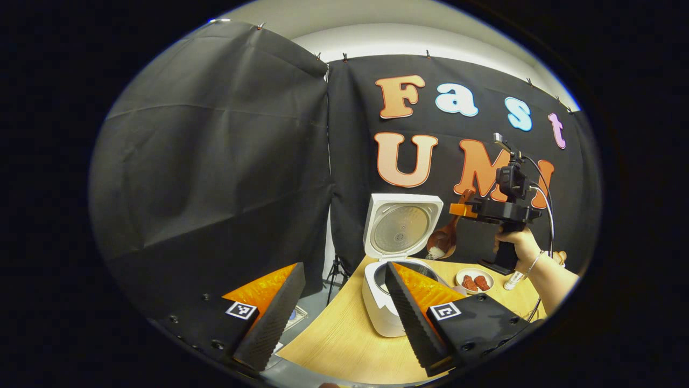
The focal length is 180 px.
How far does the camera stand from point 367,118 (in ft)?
2.774

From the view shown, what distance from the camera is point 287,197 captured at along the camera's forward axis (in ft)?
2.252

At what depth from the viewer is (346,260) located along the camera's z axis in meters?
1.123

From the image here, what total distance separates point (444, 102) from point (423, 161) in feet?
1.268

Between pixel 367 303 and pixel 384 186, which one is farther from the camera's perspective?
pixel 384 186

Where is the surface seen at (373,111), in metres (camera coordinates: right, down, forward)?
(0.148, -0.513, 0.821)

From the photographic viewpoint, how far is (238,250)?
1.528 feet

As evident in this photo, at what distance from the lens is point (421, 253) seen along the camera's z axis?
0.815 meters

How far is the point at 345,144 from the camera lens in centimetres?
91.8

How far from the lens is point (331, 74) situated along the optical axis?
34.18 inches

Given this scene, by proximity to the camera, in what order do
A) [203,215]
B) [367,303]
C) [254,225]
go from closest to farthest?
1. [203,215]
2. [367,303]
3. [254,225]

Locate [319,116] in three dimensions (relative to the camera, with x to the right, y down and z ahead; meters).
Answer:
(-0.145, -0.487, 0.847)

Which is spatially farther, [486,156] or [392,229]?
[486,156]

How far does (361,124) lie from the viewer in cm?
87.3

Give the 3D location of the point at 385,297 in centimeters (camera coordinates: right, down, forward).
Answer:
(10.2, 29.9, 35.9)

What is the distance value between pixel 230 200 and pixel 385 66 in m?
1.104

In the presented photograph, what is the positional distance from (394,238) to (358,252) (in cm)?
66.2

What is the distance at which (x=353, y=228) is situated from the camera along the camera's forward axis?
1.012 meters

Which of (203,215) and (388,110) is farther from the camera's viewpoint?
(388,110)

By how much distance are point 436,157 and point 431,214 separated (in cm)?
42.4

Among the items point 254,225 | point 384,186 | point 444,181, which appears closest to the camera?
point 254,225

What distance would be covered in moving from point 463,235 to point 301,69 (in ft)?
4.272

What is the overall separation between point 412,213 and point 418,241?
0.420 feet
